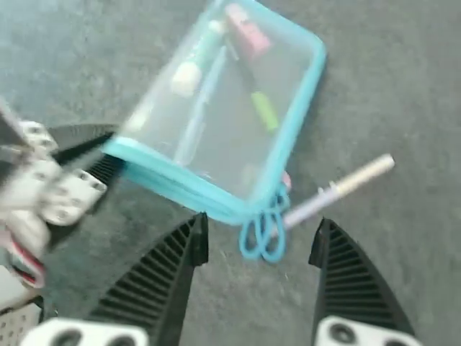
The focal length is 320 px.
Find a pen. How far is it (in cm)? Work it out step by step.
Pixel: (346, 184)
Opposite edges: (283, 221), (392, 157)
Apparent span = √((392 - 283)² + (221 - 157)²) = 126 px
Real span ≈ 12.7 cm
Distance = focal length · real span / apparent span = 320 · 12.7 / 126 = 32.3 cm
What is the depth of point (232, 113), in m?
0.318
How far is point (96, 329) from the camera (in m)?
0.073
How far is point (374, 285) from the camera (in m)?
0.091
